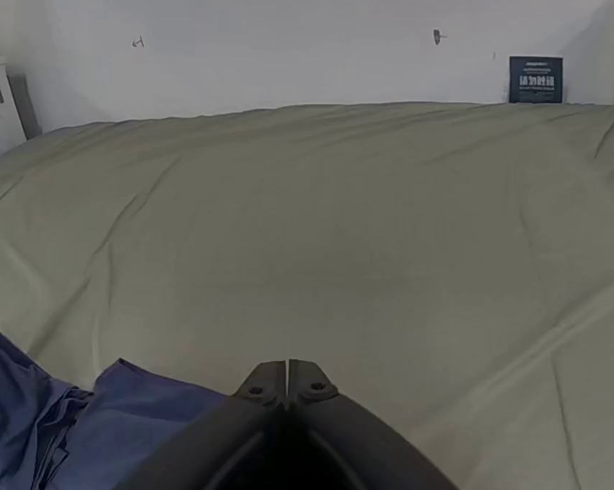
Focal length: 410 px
Q: Which is nearer to us in this shot, the point at (472, 486) or the point at (8, 214)?
A: the point at (472, 486)
Q: Which is nearer to us in this shot, the point at (318, 137) or the point at (534, 91)?
A: the point at (318, 137)
Q: Which is nearer to us in this shot, the point at (294, 179) or the point at (324, 85)?
A: the point at (294, 179)
Q: how far away is the point at (513, 76) from the camera in this shot
A: about 1070 mm
Q: Can you measure the point at (294, 179) to the point at (318, 137)?
A: about 217 mm
Q: Estimate the real-world distance between the point at (324, 85) and the point at (513, 76).
A: about 593 mm
Q: I need the actual distance from the point at (534, 91) to the point at (472, 486), not the on-screen one.
A: about 1184 mm
